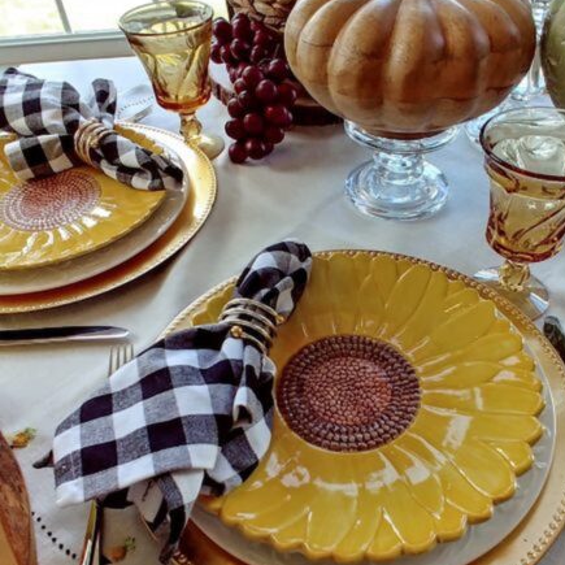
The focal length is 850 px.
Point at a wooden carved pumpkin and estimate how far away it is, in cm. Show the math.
Location: (409, 37)
Edges: (290, 64), (530, 8)
Apparent size = sqrt((530 - 290)^2 + (64 - 8)^2) = 246 px
Actual size ≈ 21.7 cm
Distance = focal length * actual size / apparent size = 850 * 21.7 / 246 = 75.0 cm
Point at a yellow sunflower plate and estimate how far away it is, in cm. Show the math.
Location: (387, 412)
Edges: (291, 551), (469, 285)
Apparent size = sqrt((469 - 291)^2 + (551 - 285)^2) = 320 px
Actual size ≈ 23.7 cm
Distance = focal length * actual size / apparent size = 850 * 23.7 / 320 = 63.0 cm
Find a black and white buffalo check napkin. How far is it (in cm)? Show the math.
Location: (181, 413)
Edges: (61, 504), (309, 251)
Apparent size = sqrt((309 - 61)^2 + (504 - 251)^2) = 354 px
Actual size ≈ 24.4 cm
Distance = focal length * actual size / apparent size = 850 * 24.4 / 354 = 58.6 cm
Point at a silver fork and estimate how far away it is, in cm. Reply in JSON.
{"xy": [91, 542], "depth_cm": 59.2}
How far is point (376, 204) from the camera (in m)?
0.889
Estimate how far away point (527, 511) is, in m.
0.582
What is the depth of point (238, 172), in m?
0.951
